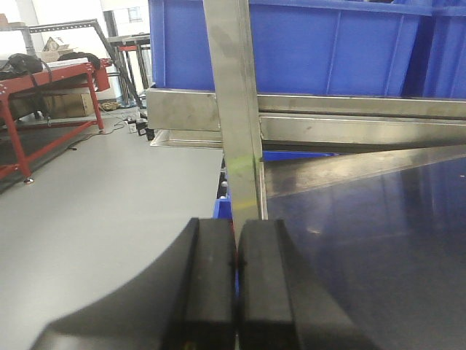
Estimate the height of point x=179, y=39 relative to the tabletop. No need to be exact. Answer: 19 cm
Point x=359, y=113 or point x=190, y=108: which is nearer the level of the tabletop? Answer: Point x=359, y=113
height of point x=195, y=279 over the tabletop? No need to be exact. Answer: 16 cm
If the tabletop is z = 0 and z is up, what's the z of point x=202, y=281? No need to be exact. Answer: 16 cm
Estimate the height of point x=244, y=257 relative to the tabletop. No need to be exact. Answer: 16 cm
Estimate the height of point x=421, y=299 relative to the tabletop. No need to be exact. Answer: 0 cm
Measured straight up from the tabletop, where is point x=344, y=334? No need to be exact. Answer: 17 cm
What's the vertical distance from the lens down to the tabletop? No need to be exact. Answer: 22 cm
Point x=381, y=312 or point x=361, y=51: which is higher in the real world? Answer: Point x=361, y=51
